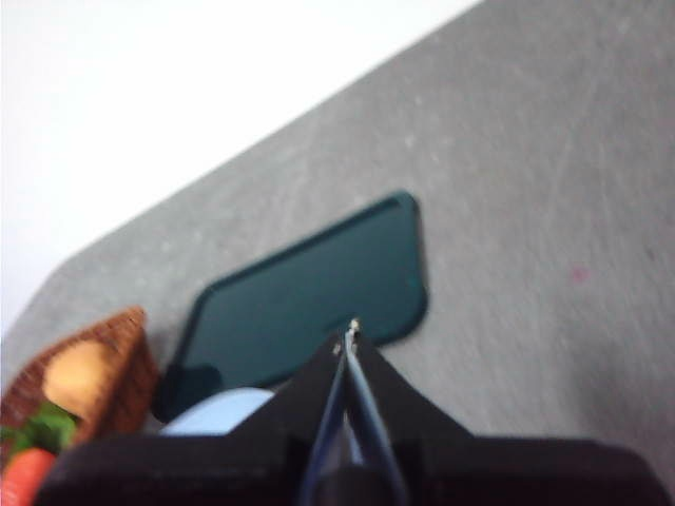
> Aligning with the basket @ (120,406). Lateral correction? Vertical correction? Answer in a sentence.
Slide 0.183 m left and 0.186 m down.
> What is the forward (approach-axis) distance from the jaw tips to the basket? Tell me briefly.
Looks like 0.213 m.
